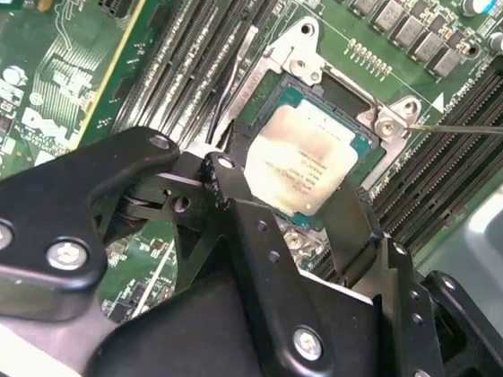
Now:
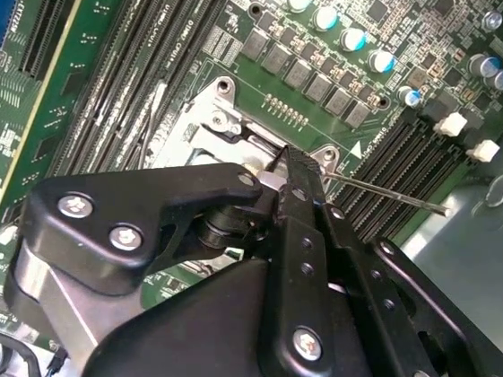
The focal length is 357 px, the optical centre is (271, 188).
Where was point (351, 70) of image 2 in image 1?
[442, 13]
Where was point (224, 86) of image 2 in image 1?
[307, 30]
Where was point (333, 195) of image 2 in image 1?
[409, 152]
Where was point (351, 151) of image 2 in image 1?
[433, 104]
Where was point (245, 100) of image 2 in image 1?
[328, 45]
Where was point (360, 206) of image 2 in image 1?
[439, 163]
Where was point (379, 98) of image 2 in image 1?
[469, 45]
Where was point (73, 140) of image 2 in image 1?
[143, 87]
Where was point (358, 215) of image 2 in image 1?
[434, 175]
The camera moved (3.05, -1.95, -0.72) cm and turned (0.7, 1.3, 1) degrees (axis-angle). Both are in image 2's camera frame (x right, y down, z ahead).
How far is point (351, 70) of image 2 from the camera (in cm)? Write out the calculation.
Match in image 1: (442, 13)
Lens distortion: small
Without the rotation = (442, 13) rotated by (-0.7, -1.3, -1) degrees = (428, 17)
Parallax in x = 428 - 351 = 77 px
Pixels from centre = 428 - 271 = 157 px
Depth = (focal length * move right - pixels from centre * move ahead) / parallax = (357 * 3.05 - 157 * (-0.72)) / 77 = (1088.85 - (-113.04)) / 77 = 1201.89 / 77 = 15.6 cm
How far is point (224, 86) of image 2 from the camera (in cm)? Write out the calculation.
Match in image 1: (307, 30)
Lens distortion: small
Without the rotation = (307, 30) rotated by (-0.7, -1.3, -1) degrees = (296, 35)
Parallax in x = 296 - 224 = 72 px
Pixels from centre = 296 - 271 = 25 px
Depth = (focal length * move right - pixels from centre * move ahead) / parallax = (357 * 3.05 - 25 * (-0.72)) / 72 = (1088.85 - (-18)) / 72 = 1106.85 / 72 = 15.4 cm
